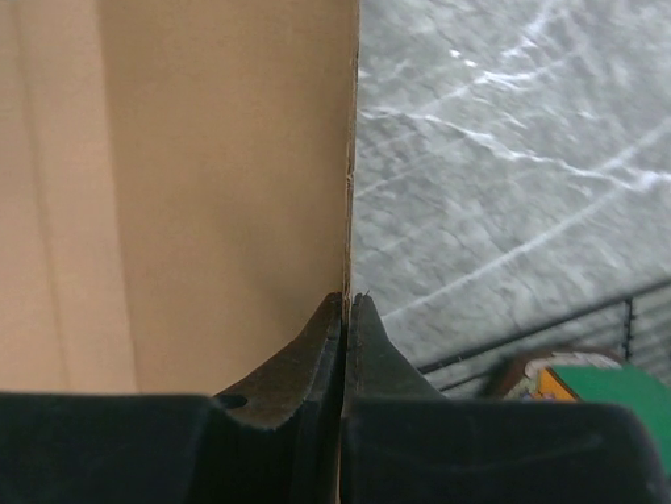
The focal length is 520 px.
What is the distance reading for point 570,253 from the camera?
1.087 feet

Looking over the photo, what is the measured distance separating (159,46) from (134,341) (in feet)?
0.44

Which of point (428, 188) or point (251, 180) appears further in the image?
point (428, 188)

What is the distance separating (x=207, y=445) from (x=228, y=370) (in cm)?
17.6

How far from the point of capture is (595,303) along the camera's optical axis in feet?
1.15

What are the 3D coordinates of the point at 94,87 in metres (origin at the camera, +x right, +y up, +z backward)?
(-0.099, 0.068, -0.217)

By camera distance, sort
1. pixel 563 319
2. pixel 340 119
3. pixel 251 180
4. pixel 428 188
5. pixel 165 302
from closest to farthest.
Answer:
pixel 340 119 < pixel 251 180 < pixel 165 302 < pixel 428 188 < pixel 563 319

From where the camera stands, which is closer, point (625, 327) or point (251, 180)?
point (251, 180)

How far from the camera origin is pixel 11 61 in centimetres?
20.4

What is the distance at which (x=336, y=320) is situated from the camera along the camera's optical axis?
4.78 inches

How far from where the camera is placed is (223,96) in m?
0.18

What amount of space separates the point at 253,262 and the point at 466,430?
15.6 centimetres

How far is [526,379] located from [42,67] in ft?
0.93

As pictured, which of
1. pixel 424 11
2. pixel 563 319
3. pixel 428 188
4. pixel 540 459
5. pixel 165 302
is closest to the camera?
pixel 540 459

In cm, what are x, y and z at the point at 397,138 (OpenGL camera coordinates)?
(3.3, 5.9, -26.9)

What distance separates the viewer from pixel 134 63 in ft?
0.68

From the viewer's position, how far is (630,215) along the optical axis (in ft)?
1.12

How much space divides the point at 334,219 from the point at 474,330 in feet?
0.64

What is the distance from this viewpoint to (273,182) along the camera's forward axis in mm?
170

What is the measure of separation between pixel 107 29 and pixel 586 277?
31.2 cm

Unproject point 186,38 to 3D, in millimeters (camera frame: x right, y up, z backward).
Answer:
(-54, 77, -188)

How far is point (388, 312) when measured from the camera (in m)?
0.29

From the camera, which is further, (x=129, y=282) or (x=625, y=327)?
(x=625, y=327)
